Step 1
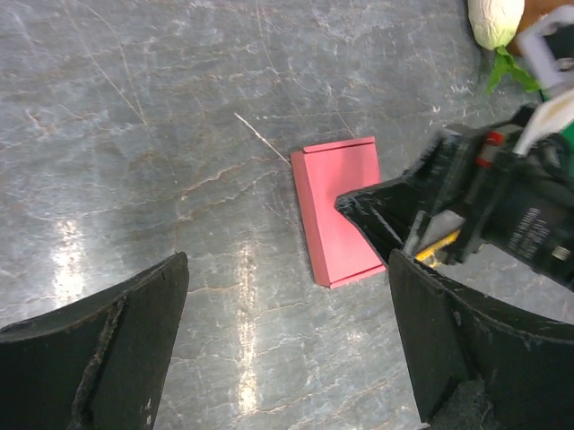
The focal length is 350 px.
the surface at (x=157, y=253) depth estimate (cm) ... 28.0
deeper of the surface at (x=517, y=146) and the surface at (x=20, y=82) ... surface at (x=20, y=82)
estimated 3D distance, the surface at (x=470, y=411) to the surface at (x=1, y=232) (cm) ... 28.8
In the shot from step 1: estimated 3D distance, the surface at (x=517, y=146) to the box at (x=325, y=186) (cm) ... 15.4
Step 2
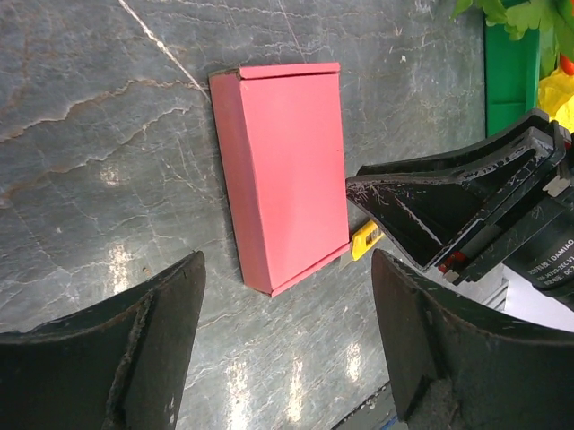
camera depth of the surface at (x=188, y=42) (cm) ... 17.5
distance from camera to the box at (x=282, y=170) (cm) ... 19.9
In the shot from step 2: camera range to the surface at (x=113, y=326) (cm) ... 7.5
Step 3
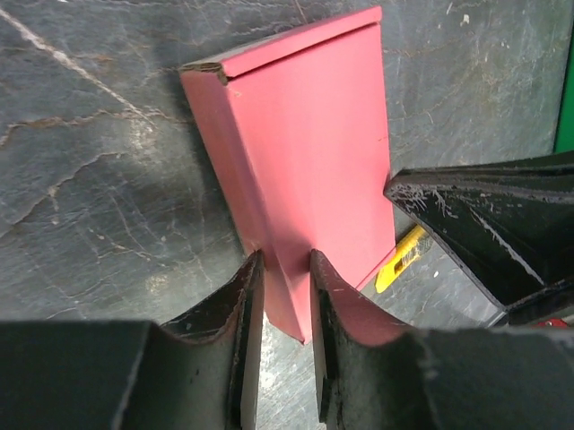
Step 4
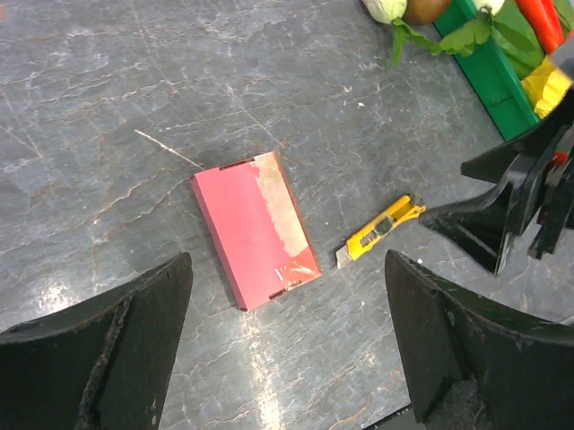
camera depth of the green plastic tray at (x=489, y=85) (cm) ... 49.6
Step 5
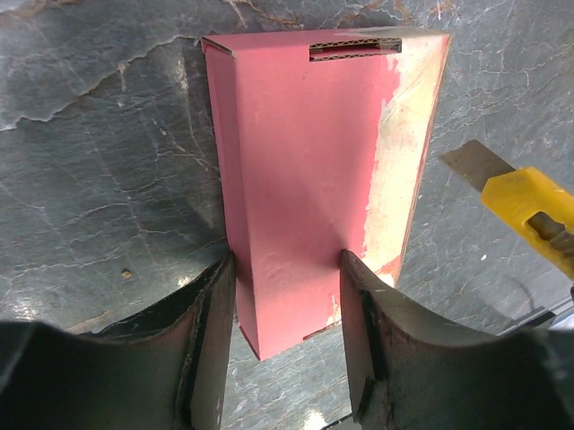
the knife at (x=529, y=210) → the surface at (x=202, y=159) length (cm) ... 11.1
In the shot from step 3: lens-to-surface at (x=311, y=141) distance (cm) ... 13.3
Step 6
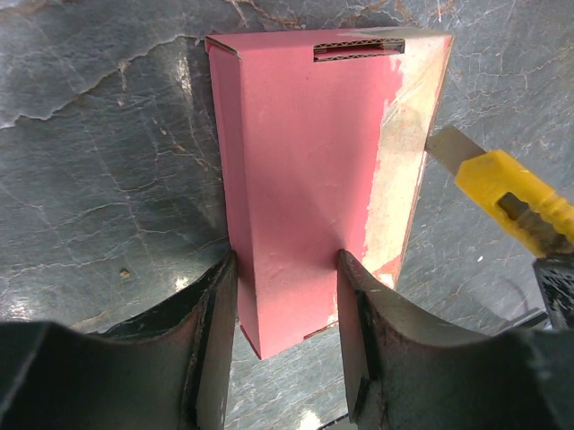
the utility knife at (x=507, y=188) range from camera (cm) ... 11.8
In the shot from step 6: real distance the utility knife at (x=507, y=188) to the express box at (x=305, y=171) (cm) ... 6.8
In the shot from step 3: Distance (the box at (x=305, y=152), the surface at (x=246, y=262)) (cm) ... 4.7
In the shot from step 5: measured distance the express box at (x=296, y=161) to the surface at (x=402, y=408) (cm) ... 7.3
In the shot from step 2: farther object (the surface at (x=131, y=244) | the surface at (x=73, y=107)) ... surface at (x=131, y=244)
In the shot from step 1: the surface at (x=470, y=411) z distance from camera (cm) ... 8.2
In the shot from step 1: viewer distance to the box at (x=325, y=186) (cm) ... 31.4
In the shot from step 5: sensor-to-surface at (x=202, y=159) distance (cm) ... 12.3
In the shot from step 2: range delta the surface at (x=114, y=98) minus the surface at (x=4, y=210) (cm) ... 2.0
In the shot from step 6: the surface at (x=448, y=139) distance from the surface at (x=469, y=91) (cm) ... 6.9
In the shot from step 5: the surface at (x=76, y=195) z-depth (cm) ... 10.7
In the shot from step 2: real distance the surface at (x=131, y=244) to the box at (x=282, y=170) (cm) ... 8.8
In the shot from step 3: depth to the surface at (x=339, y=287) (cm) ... 10.3
